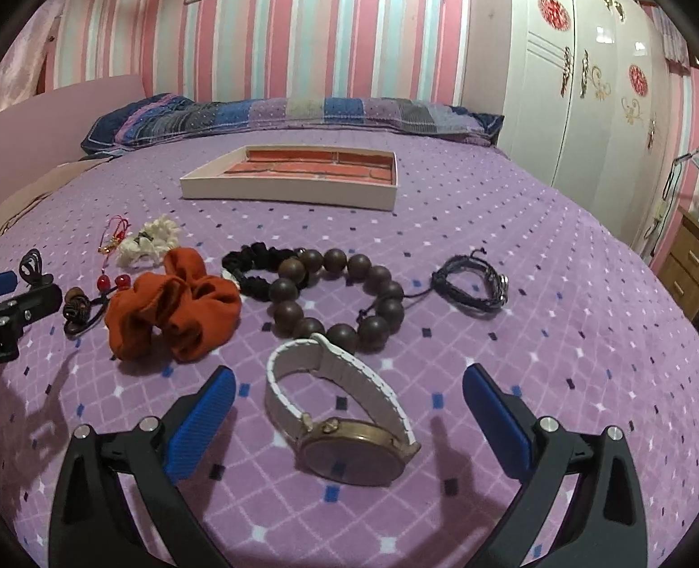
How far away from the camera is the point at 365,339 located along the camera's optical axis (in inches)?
6.25

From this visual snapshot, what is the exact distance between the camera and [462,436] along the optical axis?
117mm

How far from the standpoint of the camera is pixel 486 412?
0.085 metres

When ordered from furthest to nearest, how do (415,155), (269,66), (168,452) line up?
1. (269,66)
2. (415,155)
3. (168,452)

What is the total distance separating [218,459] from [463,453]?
119mm

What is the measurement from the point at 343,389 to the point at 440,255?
0.173m

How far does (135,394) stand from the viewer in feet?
0.386

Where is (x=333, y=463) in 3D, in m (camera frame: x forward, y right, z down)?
(0.095, -0.006, 0.072)

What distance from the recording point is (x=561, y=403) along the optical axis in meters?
0.127

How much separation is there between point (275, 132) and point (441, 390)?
1.062m

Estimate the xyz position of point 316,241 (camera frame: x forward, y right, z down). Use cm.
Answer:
(27.6, -3.3, -4.3)

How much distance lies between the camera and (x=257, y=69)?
1.317 metres

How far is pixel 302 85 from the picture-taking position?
1.406m

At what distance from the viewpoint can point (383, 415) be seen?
122 millimetres

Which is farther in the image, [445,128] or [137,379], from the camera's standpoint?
[445,128]

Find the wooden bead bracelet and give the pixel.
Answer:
(338, 299)

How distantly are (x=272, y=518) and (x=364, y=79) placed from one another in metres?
1.896

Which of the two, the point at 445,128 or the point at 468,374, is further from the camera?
the point at 445,128
